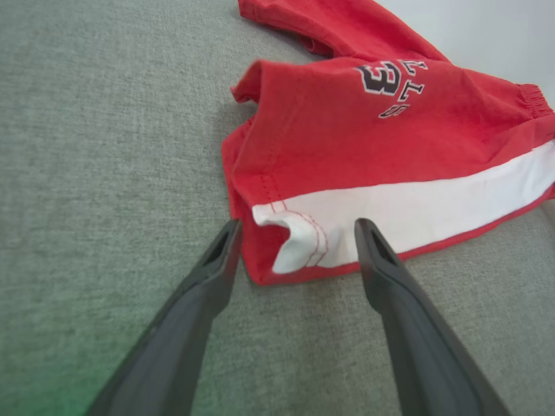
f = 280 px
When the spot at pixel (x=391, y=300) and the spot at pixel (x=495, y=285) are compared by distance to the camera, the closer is the spot at pixel (x=391, y=300).
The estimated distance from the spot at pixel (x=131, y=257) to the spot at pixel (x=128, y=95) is 2.7 inches.
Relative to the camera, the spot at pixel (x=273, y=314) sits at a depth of 3.6 inches.
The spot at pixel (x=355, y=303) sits 4.2 inches from the camera.
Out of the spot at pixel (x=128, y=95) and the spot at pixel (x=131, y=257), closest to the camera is the spot at pixel (x=131, y=257).
